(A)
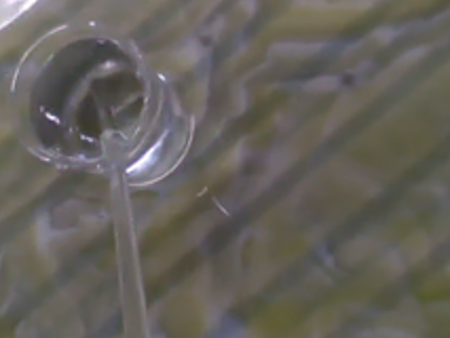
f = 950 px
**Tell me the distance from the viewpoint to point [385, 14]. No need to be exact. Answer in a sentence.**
It's about 0.51 m away.

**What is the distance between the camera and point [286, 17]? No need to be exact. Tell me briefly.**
0.52 m from the camera.

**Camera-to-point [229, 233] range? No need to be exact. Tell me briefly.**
Roughly 0.51 m from the viewpoint.

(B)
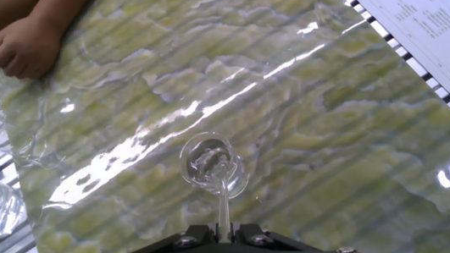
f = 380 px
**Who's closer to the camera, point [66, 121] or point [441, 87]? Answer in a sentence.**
Point [441, 87] is closer to the camera.

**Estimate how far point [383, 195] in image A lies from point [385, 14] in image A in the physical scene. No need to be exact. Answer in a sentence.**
It's about 0.10 m.

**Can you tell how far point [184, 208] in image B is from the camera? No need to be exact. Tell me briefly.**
0.54 m, roughly.

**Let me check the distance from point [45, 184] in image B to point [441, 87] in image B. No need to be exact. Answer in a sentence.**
I'd say 0.60 m.

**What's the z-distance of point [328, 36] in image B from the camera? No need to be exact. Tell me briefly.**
Close to 0.57 m.

